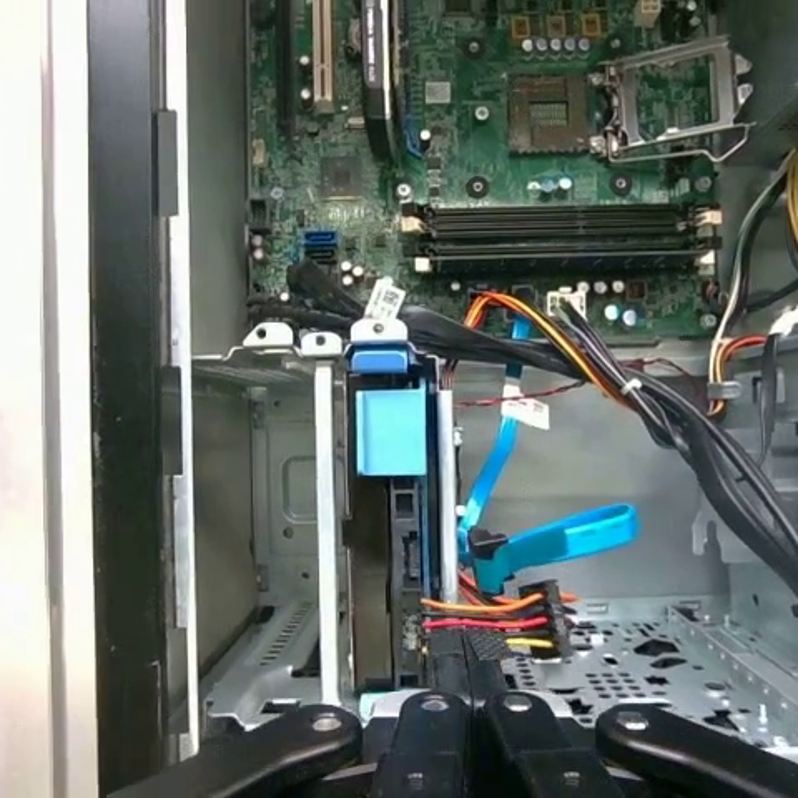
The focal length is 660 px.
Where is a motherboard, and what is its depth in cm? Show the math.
Position in the image: (431, 153)
Edges: (250, 171), (714, 171)
Size in the image = 714 − 250 = 464 px
True size ≈ 24.2 cm
Distance from the camera = focal length × true size ÷ size in the image = 660 × 24.2 ÷ 464 = 34.4 cm
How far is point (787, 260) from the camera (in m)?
0.350
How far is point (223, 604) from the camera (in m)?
0.279
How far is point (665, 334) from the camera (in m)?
0.343
